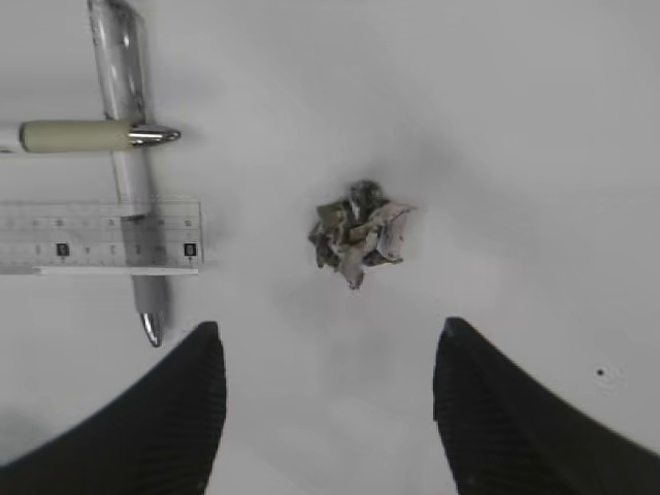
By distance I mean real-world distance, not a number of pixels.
straight-line distance pixel (x=547, y=52) to pixel (x=586, y=340): 11.3 cm.
pixel (x=444, y=213) range from camera: 19.7 cm.
distance camera to pixel (x=433, y=440): 21.8 cm.
Euclidean pixel (x=433, y=440)–pixel (x=405, y=43): 16.3 cm.
measured distance pixel (x=107, y=243) to pixel (x=444, y=213): 13.3 cm.
pixel (x=303, y=224) depth from viewpoint: 20.2 cm.
